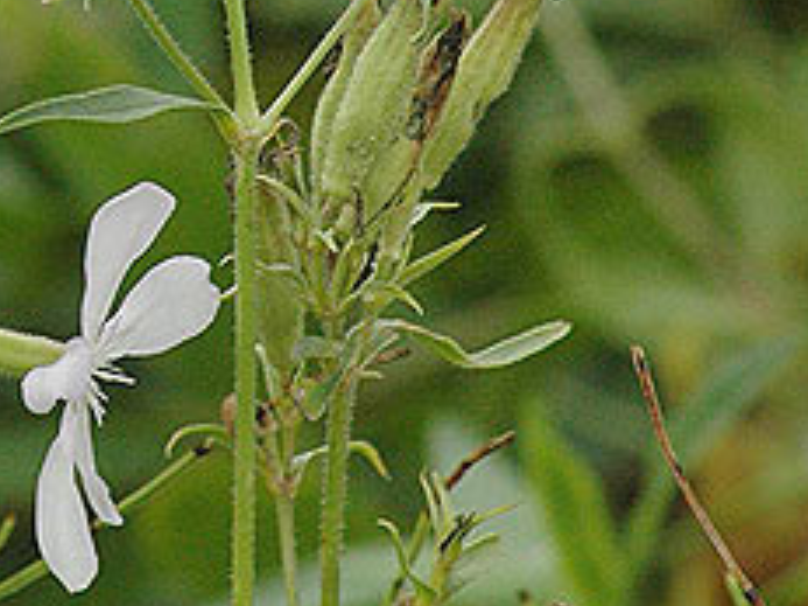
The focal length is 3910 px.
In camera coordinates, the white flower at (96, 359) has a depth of 11.5 inches.
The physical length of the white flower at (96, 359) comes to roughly 1.2 inches.
